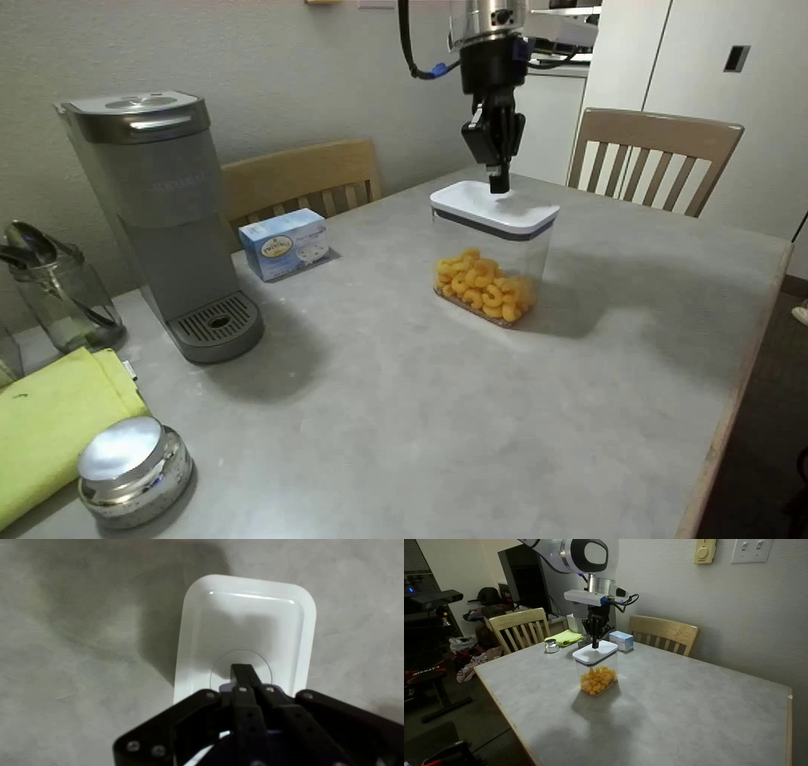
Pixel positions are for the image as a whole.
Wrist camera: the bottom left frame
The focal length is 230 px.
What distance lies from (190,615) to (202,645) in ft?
0.079

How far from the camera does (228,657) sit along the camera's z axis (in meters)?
0.182

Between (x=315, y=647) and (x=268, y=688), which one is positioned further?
(x=315, y=647)

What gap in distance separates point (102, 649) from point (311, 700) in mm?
300

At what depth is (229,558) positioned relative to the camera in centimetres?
32.8

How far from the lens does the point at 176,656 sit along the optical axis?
34.6cm

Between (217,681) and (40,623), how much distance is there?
285 mm

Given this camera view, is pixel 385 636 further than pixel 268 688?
Yes

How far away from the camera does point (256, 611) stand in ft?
0.574

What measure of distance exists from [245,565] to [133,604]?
0.555 ft

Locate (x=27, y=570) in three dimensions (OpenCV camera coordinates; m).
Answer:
(-0.236, -0.112, 0.312)

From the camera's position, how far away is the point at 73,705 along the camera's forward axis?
0.347 metres

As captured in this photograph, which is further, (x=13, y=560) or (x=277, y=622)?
(x=13, y=560)

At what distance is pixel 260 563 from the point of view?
0.332 metres

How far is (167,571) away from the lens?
32.5 centimetres

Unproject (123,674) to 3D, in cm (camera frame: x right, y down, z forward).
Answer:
(-11.8, 3.2, 34.5)

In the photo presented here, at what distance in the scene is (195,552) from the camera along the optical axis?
12.74 inches

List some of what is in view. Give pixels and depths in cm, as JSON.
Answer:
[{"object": "round button", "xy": [241, 658], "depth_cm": 18.2}, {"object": "white lid", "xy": [244, 627], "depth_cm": 17.7}]
